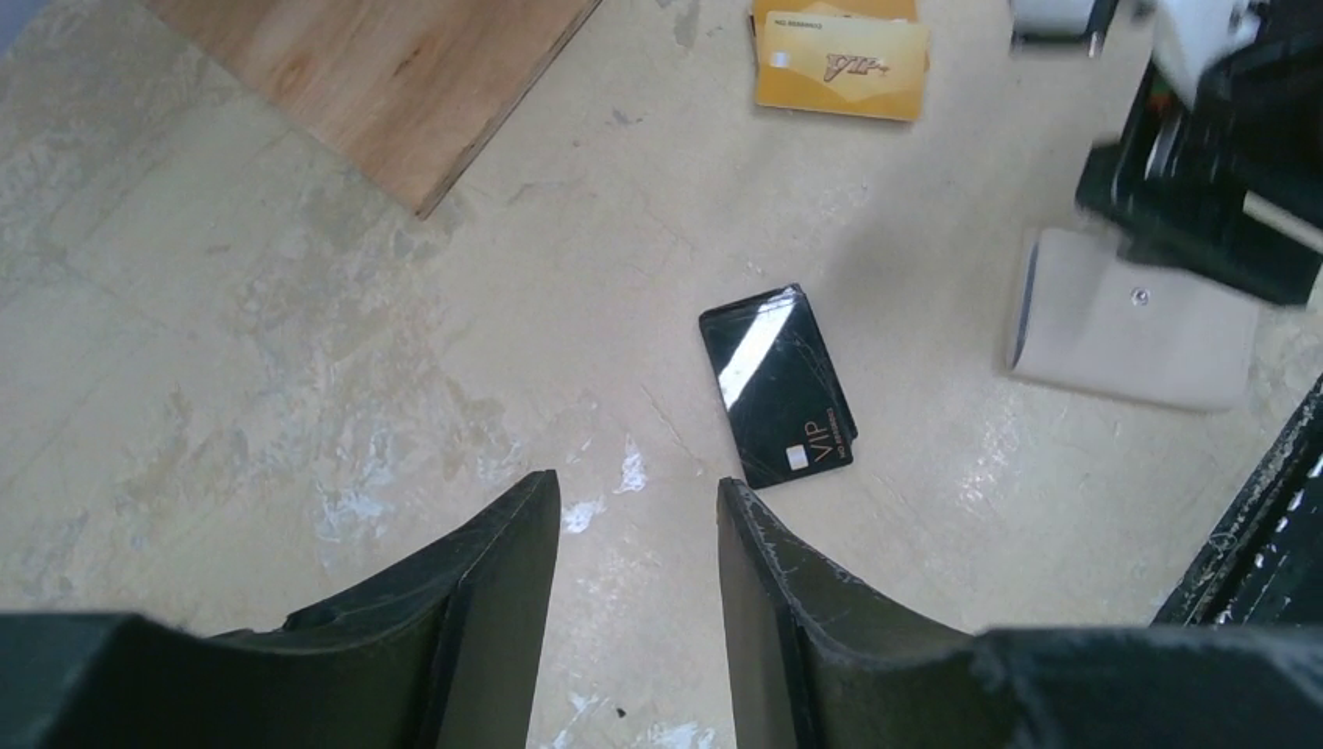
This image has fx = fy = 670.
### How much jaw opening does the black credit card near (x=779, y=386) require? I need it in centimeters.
Close to 5.8 cm.

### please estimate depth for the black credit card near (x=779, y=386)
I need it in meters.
0.337 m or so.

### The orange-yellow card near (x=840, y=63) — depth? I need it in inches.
That's 13.9 in.

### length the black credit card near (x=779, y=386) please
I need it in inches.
It's 3.7 in long.

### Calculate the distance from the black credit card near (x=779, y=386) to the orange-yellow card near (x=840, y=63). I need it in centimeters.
I get 17.5 cm.

